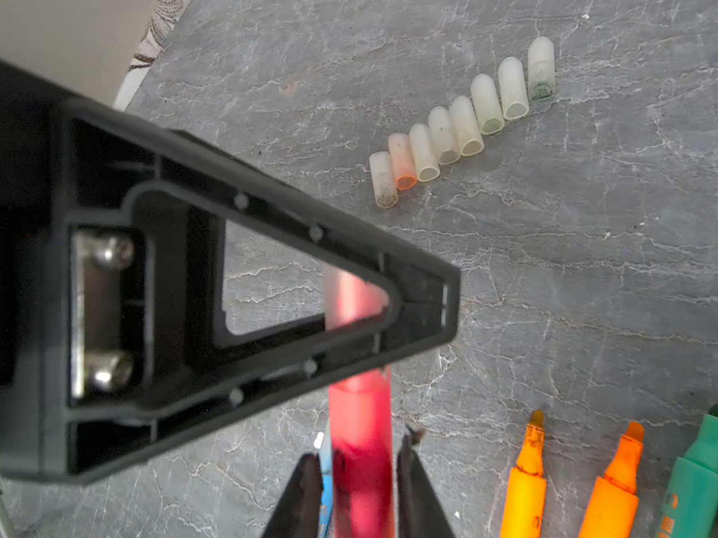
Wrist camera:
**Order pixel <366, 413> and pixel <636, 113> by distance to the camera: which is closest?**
pixel <366, 413>

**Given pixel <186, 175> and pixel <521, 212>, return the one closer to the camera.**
pixel <186, 175>

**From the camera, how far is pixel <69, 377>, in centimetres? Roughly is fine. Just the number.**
7

